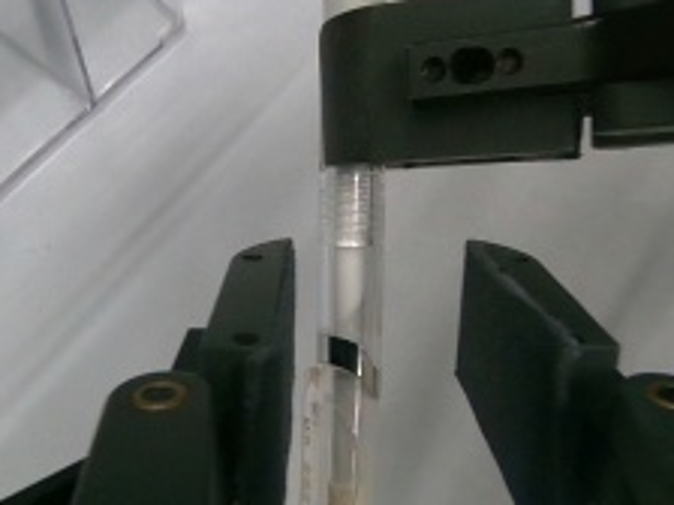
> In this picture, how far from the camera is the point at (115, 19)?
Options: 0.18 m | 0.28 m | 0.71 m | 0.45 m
0.18 m
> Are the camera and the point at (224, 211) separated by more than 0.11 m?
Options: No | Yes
Yes
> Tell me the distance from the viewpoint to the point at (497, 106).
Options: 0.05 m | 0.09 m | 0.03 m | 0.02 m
0.09 m
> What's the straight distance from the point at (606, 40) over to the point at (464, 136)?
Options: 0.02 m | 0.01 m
0.02 m
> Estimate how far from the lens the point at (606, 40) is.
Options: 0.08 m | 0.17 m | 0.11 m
0.08 m
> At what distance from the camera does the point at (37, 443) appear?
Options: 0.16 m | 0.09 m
0.16 m
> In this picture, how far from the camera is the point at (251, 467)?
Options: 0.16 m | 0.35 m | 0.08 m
0.08 m
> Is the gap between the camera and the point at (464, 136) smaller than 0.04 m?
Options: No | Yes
No
